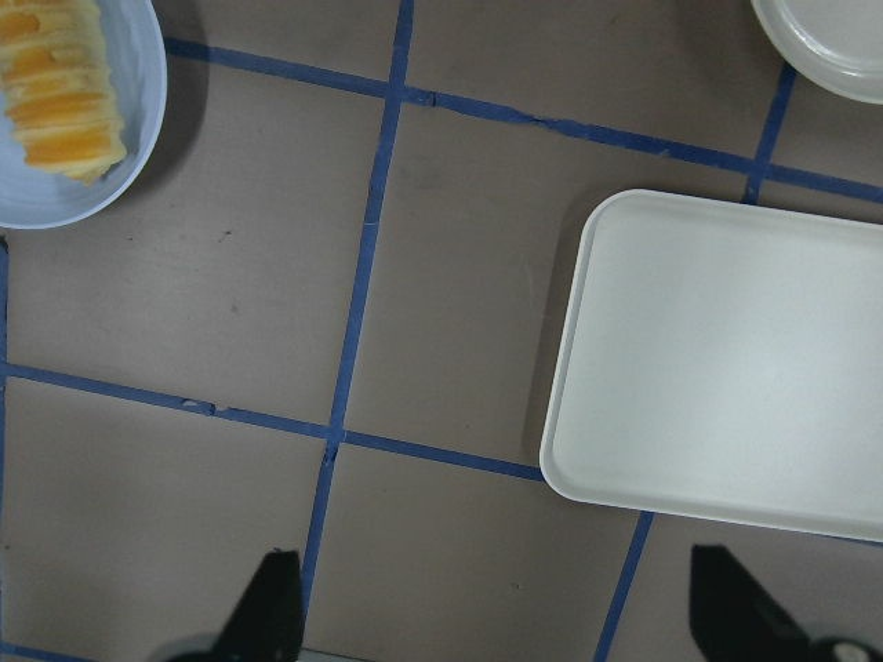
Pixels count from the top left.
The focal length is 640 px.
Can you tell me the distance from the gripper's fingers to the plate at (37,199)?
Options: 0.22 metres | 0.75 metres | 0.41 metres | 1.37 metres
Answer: 0.41 metres
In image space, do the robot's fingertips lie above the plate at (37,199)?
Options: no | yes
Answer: no
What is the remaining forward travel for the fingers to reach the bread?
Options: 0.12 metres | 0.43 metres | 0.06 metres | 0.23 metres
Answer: 0.23 metres
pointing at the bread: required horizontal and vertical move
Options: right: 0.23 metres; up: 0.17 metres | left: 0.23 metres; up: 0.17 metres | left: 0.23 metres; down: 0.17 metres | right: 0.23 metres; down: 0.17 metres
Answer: left: 0.23 metres; up: 0.17 metres
